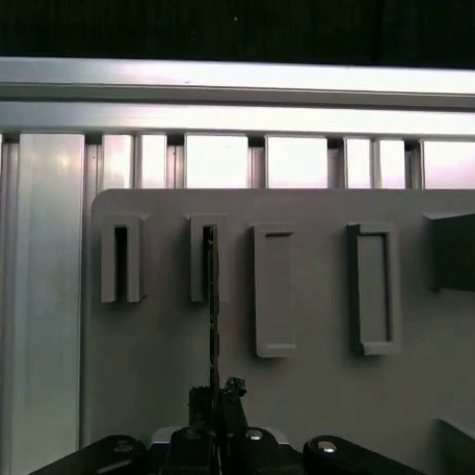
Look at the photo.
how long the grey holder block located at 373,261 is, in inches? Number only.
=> 2.3
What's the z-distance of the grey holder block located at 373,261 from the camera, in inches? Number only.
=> 7.2
